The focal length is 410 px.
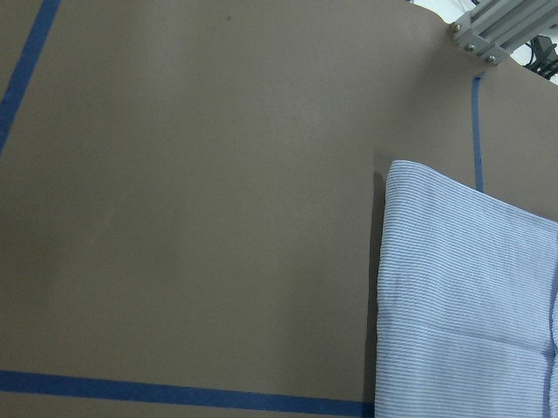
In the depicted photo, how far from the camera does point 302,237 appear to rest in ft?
0.998

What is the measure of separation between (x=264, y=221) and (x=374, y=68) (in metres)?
0.197

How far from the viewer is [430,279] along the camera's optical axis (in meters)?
0.333

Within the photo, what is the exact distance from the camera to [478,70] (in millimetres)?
453

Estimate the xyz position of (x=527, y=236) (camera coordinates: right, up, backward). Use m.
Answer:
(0.251, -0.025, -0.411)

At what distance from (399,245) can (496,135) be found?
20.6cm

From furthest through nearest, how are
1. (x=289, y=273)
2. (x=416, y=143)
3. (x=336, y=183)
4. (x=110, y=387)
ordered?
1. (x=416, y=143)
2. (x=336, y=183)
3. (x=289, y=273)
4. (x=110, y=387)

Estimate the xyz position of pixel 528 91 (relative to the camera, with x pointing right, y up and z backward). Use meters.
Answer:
(0.300, 0.144, -0.487)

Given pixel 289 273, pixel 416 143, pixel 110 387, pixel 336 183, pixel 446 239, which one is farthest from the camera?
pixel 416 143

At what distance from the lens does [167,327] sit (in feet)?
0.813

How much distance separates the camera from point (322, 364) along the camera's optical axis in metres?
0.283

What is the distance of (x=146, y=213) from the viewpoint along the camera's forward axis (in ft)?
0.854

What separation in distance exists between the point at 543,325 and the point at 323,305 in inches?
9.42

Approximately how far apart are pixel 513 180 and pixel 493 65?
142mm

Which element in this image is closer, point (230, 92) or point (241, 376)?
point (241, 376)

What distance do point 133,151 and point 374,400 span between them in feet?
0.787

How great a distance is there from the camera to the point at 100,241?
0.803 feet

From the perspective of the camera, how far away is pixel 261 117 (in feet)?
1.039

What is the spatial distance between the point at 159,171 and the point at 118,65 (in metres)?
0.081

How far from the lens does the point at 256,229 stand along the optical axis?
0.290m

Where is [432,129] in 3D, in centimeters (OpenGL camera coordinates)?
(15.0, 8.1, -39.7)

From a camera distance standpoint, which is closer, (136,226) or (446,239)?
(136,226)
